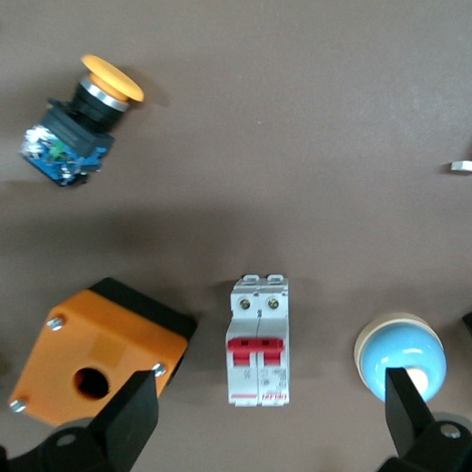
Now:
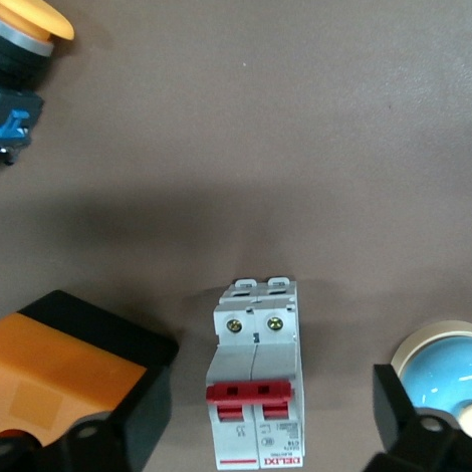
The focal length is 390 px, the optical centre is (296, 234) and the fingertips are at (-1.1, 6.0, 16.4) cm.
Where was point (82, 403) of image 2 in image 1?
[139, 351]
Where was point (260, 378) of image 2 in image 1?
[263, 336]
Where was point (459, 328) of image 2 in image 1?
[405, 317]
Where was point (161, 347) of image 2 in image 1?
[186, 324]
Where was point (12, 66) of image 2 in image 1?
[102, 119]
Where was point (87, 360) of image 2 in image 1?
[139, 324]
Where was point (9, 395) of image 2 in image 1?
[90, 342]
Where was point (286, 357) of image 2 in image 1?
[280, 326]
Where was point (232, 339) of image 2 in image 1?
[243, 314]
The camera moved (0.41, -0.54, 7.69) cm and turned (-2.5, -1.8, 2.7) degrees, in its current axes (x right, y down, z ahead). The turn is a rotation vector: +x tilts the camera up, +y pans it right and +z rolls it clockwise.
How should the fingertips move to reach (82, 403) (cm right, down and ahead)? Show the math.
Same point in image 1: (139, 351)
Lens distortion: small
With the camera's turn undone = (139, 351) rotated by (2.5, 1.8, -2.7) degrees = (160, 338)
Shift in x = 160 − 82 = 78 px
Pixels from centre = 160 − 296 = -136 px
Depth = (focal length × move right − pixels from centre × move ahead) / shift = (390 × 0.41 − (-136) × 7.69) / 78 = (159.9 − (-1045.84)) / 78 = 1205.74 / 78 = 15.5 cm
Right of the camera = (x − centre x) × depth / focal length = (82 − 296) × 15.5 / 390 = -8.5 cm
Down from the camera = (y − centre y) × depth / focal length = (403 − 234) × 15.5 / 390 = 6.7 cm
Offset = (right, down, depth) − fingertips = (-8.5, 6.7, 15.5) − (-1.1, 6.0, 16.4) = (-7.4, 0.7, -0.9) cm
Between the fingers? no
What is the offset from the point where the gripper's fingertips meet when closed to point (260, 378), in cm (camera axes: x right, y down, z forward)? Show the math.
Same point in image 1: (263, 336)
Lens distortion: small
With the camera's turn undone = (263, 336) rotated by (2.5, 1.8, -2.7) degrees = (280, 319)
Shift in y = 319 − 378 = -59 px
Pixels from centre = 319 − 234 = 85 px
Depth = (focal length × move down − pixels from centre × move ahead) / shift = (390 × (-0.54) − 85 × 7.69) / (-59) = (-210.6 − 653.65) / (-59) = -864.25 / (-59) = 14.6 cm
Right of the camera = (x − centre x) × depth / focal length = (260 − 296) × 14.6 / 390 = -1.3 cm
Down from the camera = (y − centre y) × depth / focal length = (378 − 234) × 14.6 / 390 = 5.4 cm
Offset = (right, down, depth) − fingertips = (-1.3, 5.4, 14.6) − (-1.1, 6.0, 16.4) = (-0.2, -0.6, -1.8) cm
Between the fingers? yes
